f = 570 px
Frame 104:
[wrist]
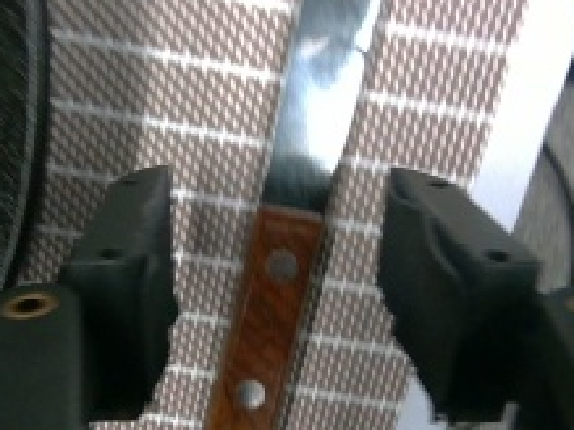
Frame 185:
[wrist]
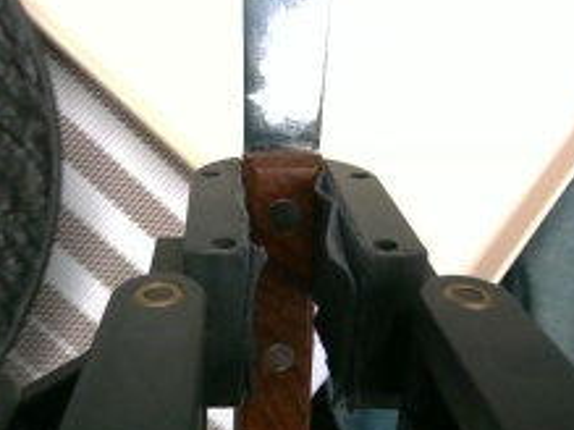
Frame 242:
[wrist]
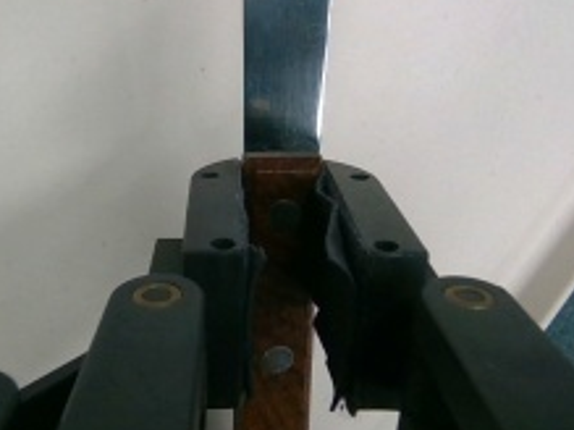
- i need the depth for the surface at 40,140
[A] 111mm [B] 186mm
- [A]
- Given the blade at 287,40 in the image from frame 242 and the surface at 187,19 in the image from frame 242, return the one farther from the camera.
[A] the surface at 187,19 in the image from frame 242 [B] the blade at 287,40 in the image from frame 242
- [A]
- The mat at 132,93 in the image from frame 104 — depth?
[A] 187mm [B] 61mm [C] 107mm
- [C]
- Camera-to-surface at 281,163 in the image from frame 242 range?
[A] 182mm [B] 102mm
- [B]
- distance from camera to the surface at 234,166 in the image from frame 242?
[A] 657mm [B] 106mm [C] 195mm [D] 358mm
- [B]
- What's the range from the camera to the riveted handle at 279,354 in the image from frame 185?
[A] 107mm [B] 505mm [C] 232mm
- [A]
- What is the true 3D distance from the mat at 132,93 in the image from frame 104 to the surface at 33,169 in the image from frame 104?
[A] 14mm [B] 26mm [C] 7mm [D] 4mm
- [B]
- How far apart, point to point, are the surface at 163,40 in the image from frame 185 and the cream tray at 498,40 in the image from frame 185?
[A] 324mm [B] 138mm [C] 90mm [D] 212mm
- [B]
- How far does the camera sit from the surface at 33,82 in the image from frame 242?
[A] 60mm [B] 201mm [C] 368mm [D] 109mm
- [D]
